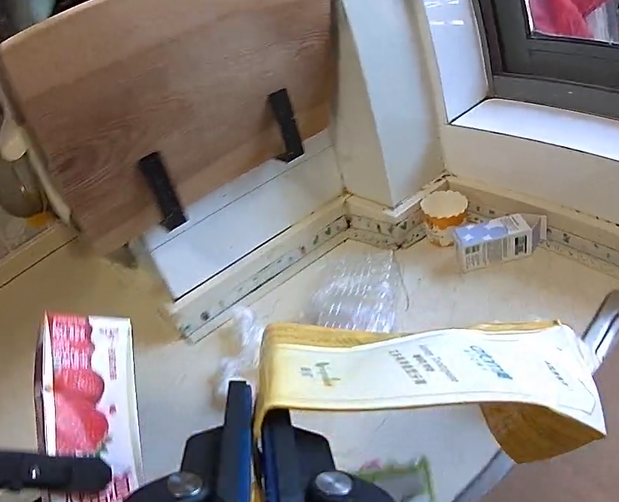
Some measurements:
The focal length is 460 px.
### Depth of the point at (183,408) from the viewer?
41.7 centimetres.

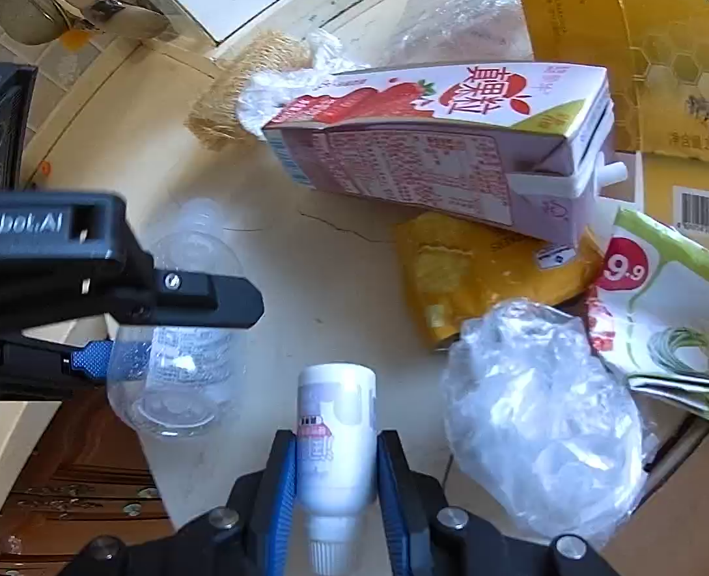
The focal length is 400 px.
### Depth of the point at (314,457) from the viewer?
10.3 centimetres.

